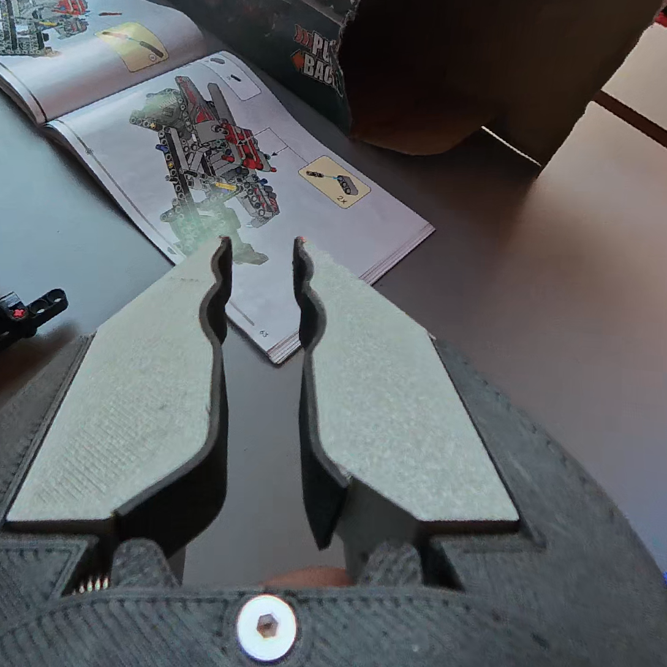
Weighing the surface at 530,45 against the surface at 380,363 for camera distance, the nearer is the surface at 380,363.
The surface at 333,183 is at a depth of 11 in.
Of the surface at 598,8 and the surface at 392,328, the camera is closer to the surface at 392,328.
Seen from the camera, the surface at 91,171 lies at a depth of 9 in.
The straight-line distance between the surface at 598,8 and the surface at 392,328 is 10 in.
